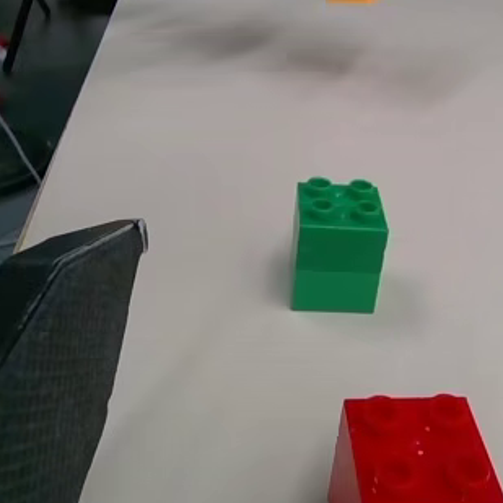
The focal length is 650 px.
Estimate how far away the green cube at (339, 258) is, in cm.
23.7
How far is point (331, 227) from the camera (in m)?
0.220
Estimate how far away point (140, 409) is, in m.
0.192
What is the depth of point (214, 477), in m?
0.176
